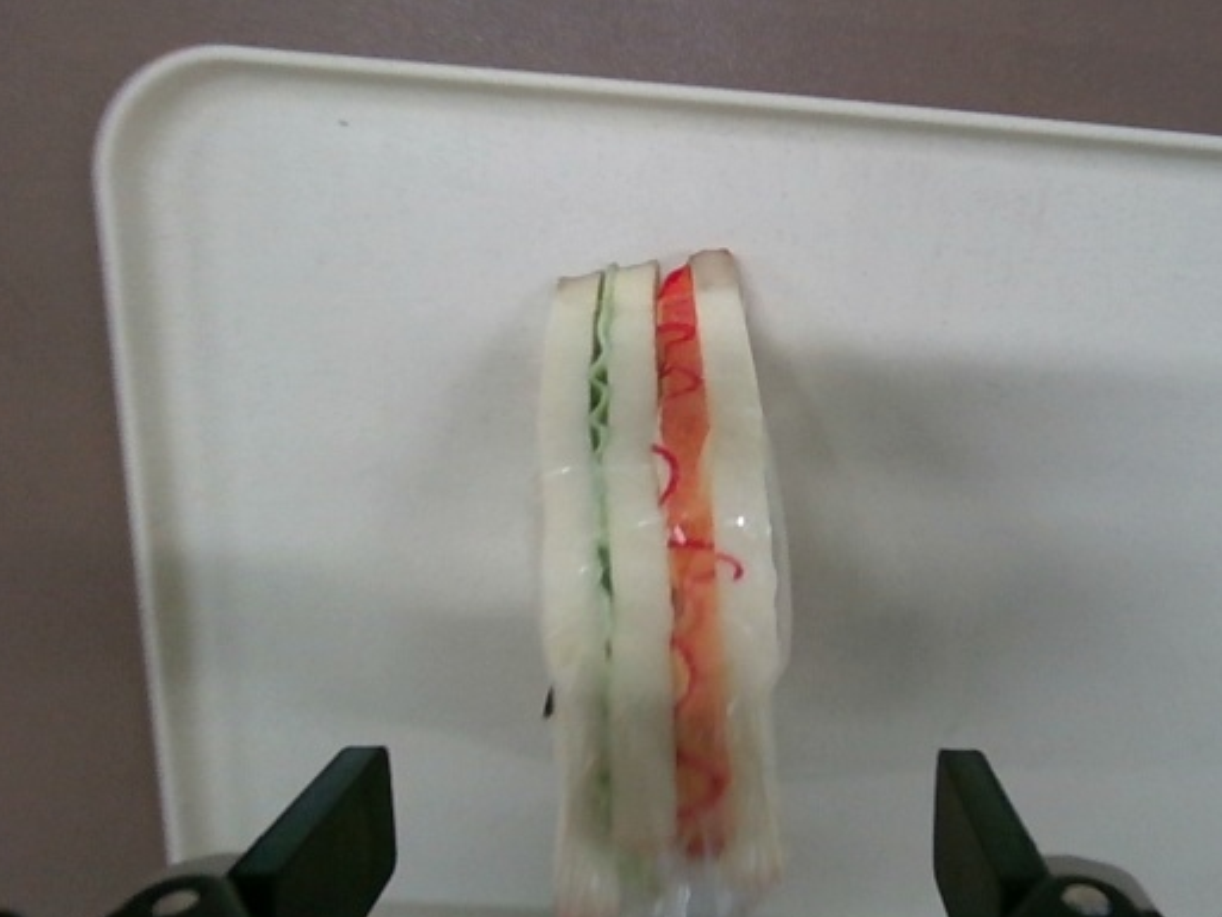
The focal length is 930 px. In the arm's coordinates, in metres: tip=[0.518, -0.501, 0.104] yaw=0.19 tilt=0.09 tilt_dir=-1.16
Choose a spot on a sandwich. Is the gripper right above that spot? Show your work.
Sandwich: pixel (665, 601)
Spot straight below the gripper: (674, 731)
Error right in the image ~ -0.002 m
Error up in the image ~ 0.021 m
Image right, in the arm's axes = (cos(yaw), sin(yaw)) = (cos(0.19), sin(0.19)) = (0.982, 0.189)
Image up, in the arm's axes = (-sin(yaw), cos(yaw)) = (-0.189, 0.982)
Move = error right * image right + error up * image up = -0.002 * (0.982, 0.189) + 0.021 * (-0.189, 0.982) = (-0.006, 0.020) m
Goal = tip + move = (0.518, -0.501) + (-0.006, 0.020) = (0.512, -0.481) m
Distance to move = sqrt((-0.006)**2 + 0.020**2) = 0.021 m
Lined up (within 0.02 m)? 0.021 >= 0.02, so no
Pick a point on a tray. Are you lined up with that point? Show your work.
Tray: pixel (1115, 482)
Spot straight below the gripper: (674, 731)
Error right in the image ~ 0.119 m
Error up in the image ~ 0.023 m
Image right, in the arm's axes = (cos(yaw), sin(yaw)) = (cos(0.19), sin(0.19)) = (0.982, 0.189)
Image up, in the arm's axes = (-sin(yaw), cos(yaw)) = (-0.189, 0.982)
Move = error right * image right + error up * image up = 0.119 * (0.982, 0.189) + 0.023 * (-0.189, 0.982) = (0.113, 0.045) m
Goal = tip + move = (0.518, -0.501) + (0.113, 0.045) = (0.631, -0.456) m
Distance to move = sqrt(0.113**2 + 0.045**2) = 0.122 m
Lined up (within 0.02 m)? 0.122 >= 0.02, so no
